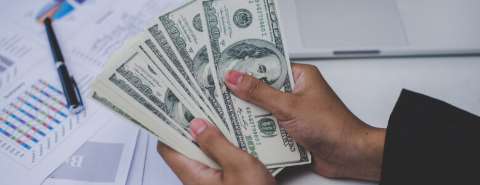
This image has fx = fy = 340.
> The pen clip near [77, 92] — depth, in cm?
38.0 centimeters
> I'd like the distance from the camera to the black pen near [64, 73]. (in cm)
38.3 centimeters
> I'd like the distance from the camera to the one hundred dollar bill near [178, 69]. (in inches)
13.1 inches
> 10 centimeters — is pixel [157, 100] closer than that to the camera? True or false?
false
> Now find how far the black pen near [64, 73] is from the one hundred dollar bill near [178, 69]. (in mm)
148 millimeters
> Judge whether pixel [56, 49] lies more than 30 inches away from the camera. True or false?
false
